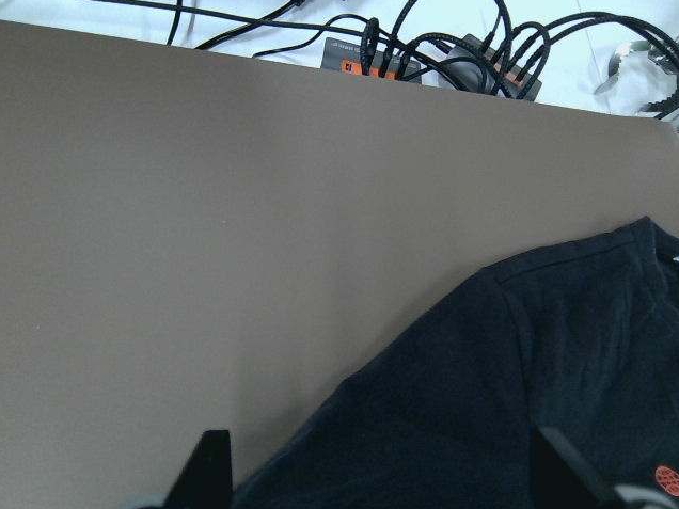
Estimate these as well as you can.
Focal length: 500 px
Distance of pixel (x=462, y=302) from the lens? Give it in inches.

~12.4 inches.

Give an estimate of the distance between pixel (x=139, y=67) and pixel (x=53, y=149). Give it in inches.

~3.3 inches.

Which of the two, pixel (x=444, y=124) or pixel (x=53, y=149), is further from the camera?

Pixel (x=444, y=124).

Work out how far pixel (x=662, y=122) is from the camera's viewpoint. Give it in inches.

~17.5 inches.

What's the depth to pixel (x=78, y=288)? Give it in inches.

~10.7 inches.

